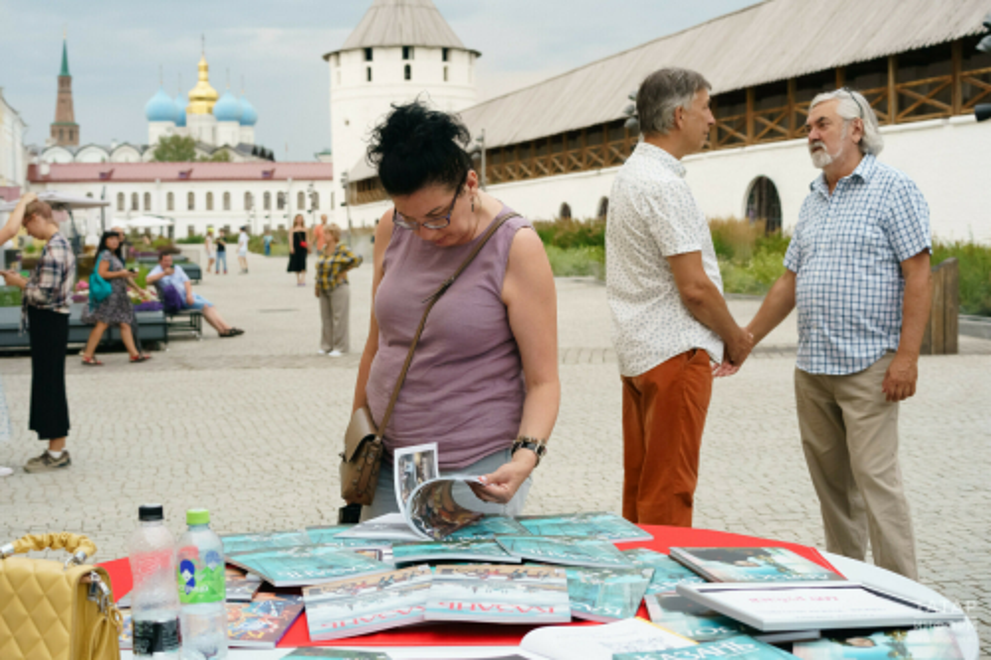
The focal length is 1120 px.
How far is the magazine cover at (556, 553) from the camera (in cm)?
236.9
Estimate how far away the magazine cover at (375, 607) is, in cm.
206.4
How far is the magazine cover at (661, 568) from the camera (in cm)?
233.0
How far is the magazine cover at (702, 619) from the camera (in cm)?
204.1
